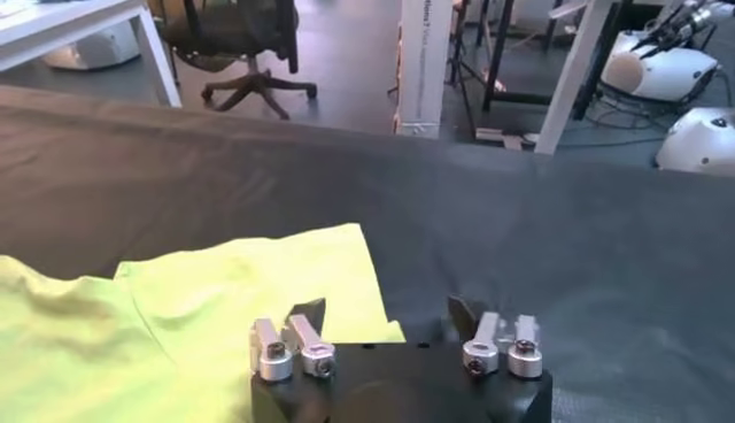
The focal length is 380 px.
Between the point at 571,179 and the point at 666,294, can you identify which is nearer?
the point at 666,294

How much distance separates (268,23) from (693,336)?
71.24 inches

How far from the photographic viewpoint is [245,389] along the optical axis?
20.5 centimetres

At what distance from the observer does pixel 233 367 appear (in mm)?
214

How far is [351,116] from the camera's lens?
2032 mm

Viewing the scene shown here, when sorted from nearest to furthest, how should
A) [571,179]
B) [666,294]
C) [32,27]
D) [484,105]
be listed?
[666,294] < [571,179] < [32,27] < [484,105]

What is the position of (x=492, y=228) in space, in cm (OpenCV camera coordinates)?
(9.7, 0.8, 29.9)

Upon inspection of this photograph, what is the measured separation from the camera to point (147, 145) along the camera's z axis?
37.7 cm

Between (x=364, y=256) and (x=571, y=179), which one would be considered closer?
(x=364, y=256)

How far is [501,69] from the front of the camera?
248.7cm

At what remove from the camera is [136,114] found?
421 millimetres

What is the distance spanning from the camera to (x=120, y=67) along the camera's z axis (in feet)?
7.65

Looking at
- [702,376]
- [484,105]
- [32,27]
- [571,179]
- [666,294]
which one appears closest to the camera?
[702,376]

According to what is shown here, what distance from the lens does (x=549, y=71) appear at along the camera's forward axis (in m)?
2.48

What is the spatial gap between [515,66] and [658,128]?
96.3 centimetres

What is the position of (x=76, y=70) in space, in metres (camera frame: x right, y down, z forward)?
(-1.800, -0.903, 2.300)

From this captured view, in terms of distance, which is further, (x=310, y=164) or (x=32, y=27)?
(x=32, y=27)

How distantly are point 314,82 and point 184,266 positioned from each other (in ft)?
7.39

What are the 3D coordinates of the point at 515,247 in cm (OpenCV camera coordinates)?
(11.0, 2.2, 28.4)

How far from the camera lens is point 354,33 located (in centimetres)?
297.0

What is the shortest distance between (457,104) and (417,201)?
1.95m

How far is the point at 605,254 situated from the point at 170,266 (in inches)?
12.42

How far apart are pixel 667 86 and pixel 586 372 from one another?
2506mm
